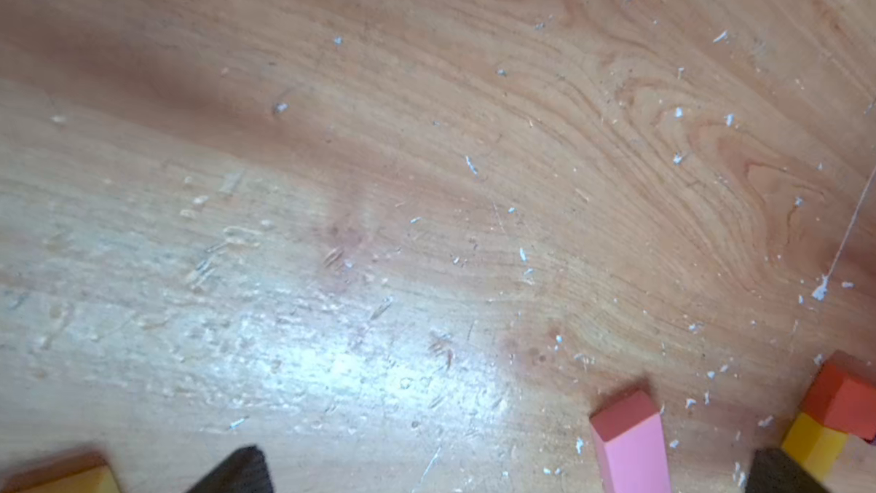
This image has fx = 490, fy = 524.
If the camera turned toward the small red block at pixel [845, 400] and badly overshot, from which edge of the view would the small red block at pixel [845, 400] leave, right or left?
left
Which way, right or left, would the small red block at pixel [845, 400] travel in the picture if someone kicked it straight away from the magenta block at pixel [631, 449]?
right
